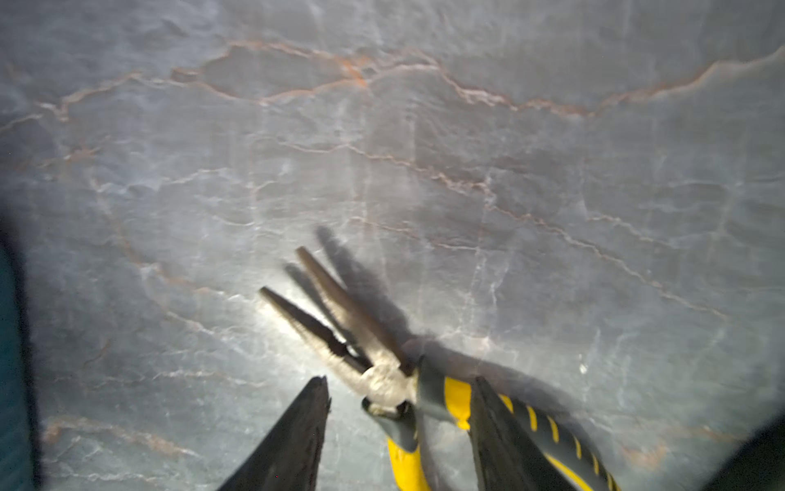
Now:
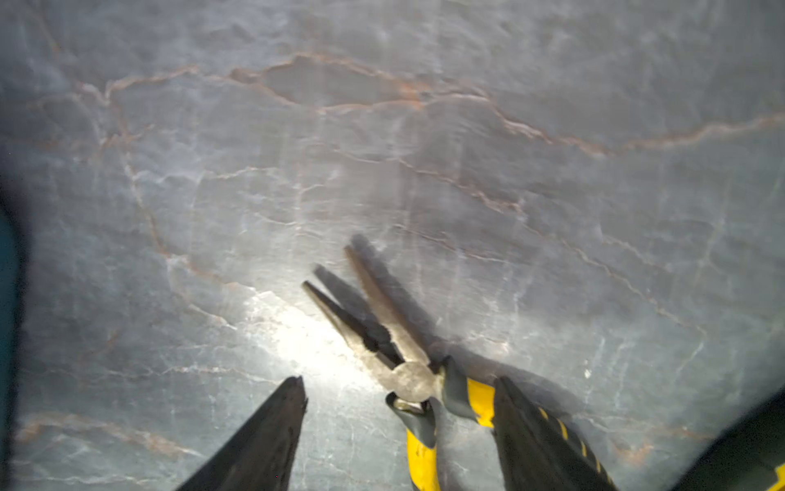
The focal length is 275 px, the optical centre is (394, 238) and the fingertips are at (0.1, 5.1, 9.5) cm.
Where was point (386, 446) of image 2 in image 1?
[372, 447]
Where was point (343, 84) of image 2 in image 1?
[281, 71]
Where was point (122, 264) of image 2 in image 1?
[102, 275]
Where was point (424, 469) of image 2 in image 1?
[405, 473]
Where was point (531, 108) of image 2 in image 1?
[489, 71]
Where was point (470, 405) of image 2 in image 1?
[447, 407]
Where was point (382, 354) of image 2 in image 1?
[350, 358]
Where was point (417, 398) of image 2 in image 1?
[391, 402]
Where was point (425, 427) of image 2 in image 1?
[403, 431]
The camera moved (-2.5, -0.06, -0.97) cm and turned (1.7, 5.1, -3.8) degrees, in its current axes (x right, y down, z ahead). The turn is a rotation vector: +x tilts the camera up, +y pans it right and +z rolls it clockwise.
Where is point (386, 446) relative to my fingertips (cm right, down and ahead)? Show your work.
Match in image 1: (372, 447)
Lens distortion: small
Corrected for the turn = (372, 447) rotated by (-1.7, -5.1, 3.8) degrees = (332, 460)
Shift in x = 332 - 386 = -54 px
Pixels from centre = 332 - 394 = -62 px
Depth = (focal length * move right - pixels from centre * move ahead) / shift = (275 * (-2.5) - (-62) * (-0.97)) / (-54) = (-687.5 - 60.14) / (-54) = -747.64 / (-54) = 13.8 cm
Right of the camera: about -0.4 cm
Down from the camera: about 9.7 cm
From the fingertips = (right, down, depth) - fingertips = (-0.4, 9.7, 13.8) - (0.1, 5.1, 9.5) = (-0.5, 4.6, 4.3) cm
Between the fingers? no
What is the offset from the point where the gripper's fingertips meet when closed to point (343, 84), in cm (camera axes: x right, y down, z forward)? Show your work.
Match in image 1: (281, 71)
Lens distortion: small
Corrected for the turn = (281, 71) rotated by (-1.7, -5.1, 3.8) degrees = (265, 68)
Shift in x = 265 - 343 = -78 px
Pixels from centre = 265 - 394 = -129 px
Depth = (focal length * move right - pixels from centre * move ahead) / shift = (275 * (-2.5) - (-129) * (-0.97)) / (-78) = (-687.5 - 125.13) / (-78) = -812.63 / (-78) = 10.4 cm
Right of the camera: about -1.9 cm
Down from the camera: about -5.4 cm
From the fingertips = (right, down, depth) - fingertips = (-1.9, -5.4, 10.4) - (0.1, 5.1, 9.5) = (-2.0, -10.5, 0.9) cm
Between the fingers? no
